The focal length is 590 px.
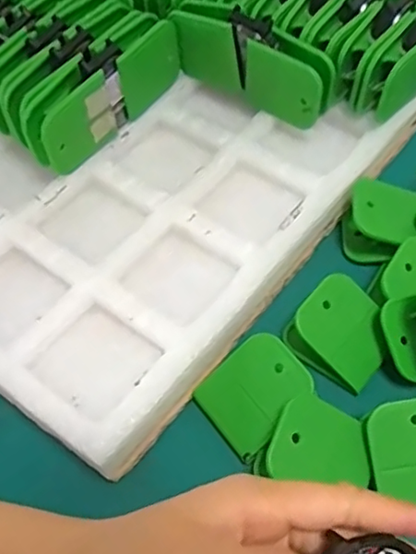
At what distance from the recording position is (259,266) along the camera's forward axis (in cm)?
33.3

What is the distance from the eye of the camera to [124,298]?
1.073ft

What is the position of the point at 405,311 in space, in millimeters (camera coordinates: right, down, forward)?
(107, 19, 318)

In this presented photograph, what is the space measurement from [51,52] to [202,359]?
0.213m

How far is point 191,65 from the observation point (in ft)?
1.384

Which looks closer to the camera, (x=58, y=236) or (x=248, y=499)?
(x=248, y=499)

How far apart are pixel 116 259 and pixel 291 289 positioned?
0.106 m

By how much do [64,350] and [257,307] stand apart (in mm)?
111

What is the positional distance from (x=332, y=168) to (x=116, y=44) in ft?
0.504

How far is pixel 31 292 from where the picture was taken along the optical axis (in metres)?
0.337

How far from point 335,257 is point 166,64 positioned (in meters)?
0.173

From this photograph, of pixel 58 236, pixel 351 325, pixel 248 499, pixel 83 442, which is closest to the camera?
pixel 248 499

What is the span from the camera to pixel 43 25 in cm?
39.1

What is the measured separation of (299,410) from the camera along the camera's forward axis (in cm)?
28.2

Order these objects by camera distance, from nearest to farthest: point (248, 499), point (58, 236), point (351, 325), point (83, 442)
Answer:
point (248, 499), point (83, 442), point (351, 325), point (58, 236)

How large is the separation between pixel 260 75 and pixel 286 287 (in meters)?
0.138

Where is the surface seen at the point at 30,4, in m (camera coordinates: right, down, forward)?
(-0.115, -0.177, 0.404)

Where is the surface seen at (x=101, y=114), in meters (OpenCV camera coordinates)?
(-0.065, -0.098, 0.375)

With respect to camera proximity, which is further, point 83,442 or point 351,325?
point 351,325

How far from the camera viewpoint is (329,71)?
37.1 cm

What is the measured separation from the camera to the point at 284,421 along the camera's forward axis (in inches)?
10.95

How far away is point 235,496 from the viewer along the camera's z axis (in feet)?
0.699
